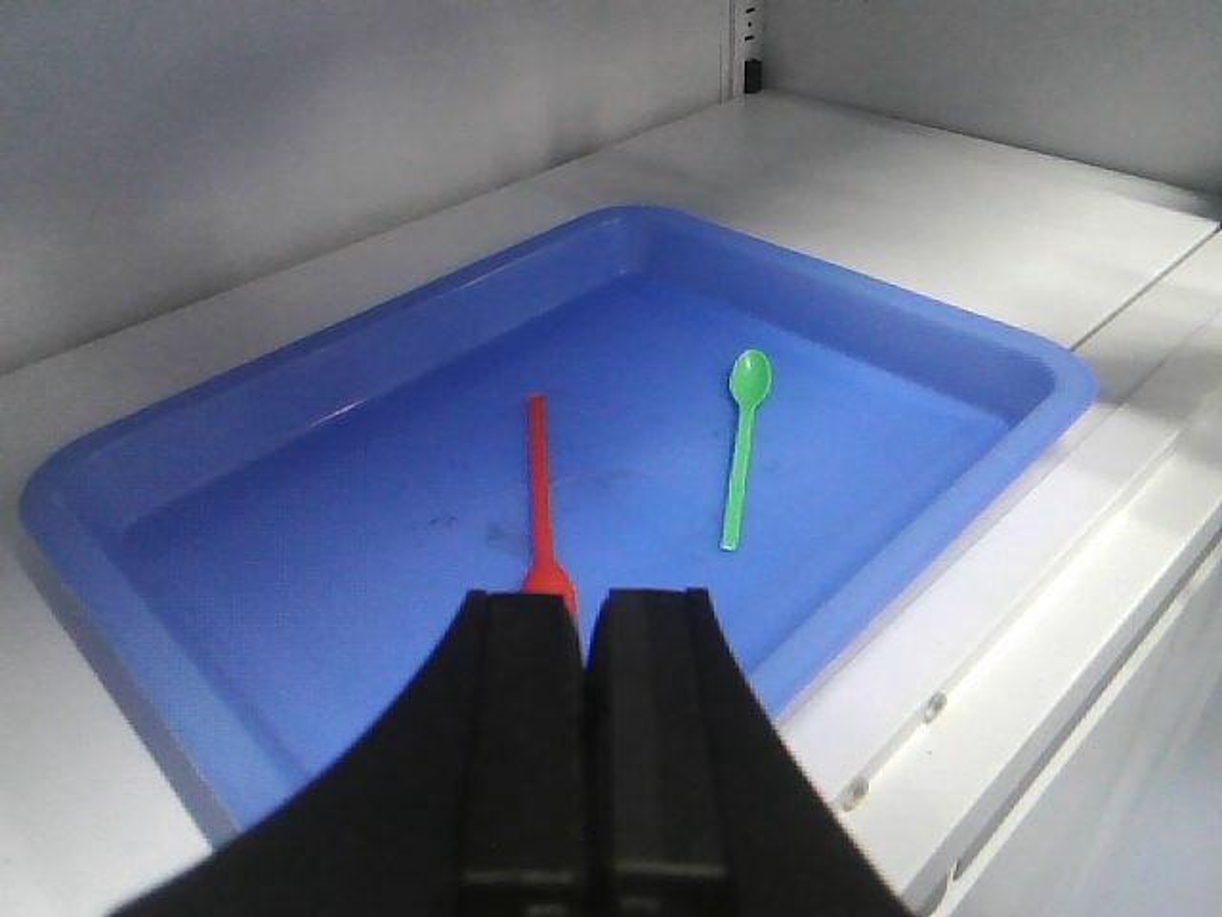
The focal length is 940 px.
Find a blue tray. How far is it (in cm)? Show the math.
Location: (270, 539)
Edge pixels: (139, 700), (997, 325)
Span in pixels = √((997 − 139)² + (700 − 325)²) = 936 px
Actual span ≈ 33.5 cm
Depth = focal length × actual span ÷ span in pixels = 940 × 33.5 ÷ 936 = 33.6 cm
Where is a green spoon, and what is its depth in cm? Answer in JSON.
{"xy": [753, 371], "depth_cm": 40.2}
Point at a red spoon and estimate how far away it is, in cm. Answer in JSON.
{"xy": [545, 568], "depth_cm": 31.6}
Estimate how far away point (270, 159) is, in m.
0.518
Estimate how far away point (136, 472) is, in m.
0.359
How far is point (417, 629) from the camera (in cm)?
30.8
